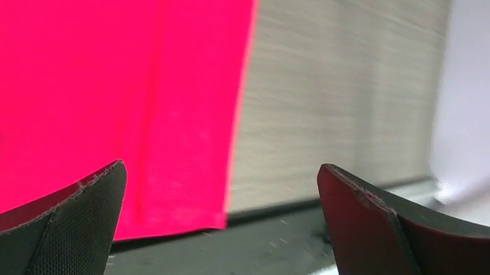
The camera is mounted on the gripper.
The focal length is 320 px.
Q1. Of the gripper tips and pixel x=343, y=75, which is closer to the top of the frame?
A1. pixel x=343, y=75

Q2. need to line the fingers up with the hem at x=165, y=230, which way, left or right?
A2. left

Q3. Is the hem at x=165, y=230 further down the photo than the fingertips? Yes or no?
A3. yes

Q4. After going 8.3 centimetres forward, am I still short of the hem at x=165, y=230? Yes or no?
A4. no

